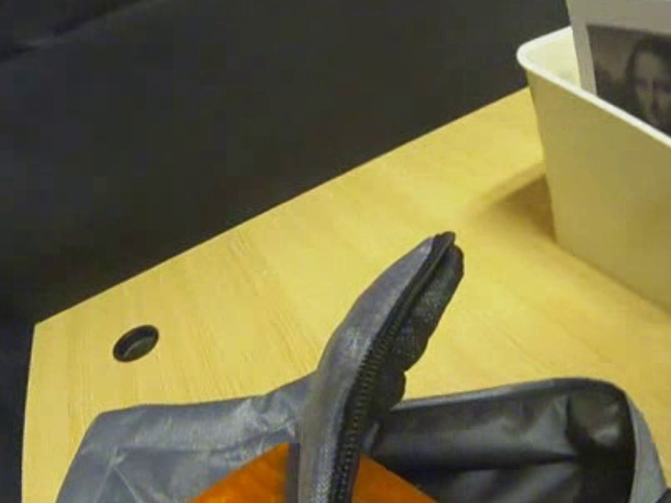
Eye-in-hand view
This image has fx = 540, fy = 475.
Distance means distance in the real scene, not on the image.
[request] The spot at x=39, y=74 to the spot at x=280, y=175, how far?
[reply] 32.6 cm.
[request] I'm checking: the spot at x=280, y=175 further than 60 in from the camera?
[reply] Nope.
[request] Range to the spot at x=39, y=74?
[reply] 46.5 cm.
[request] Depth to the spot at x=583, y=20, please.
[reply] 33.7 cm.
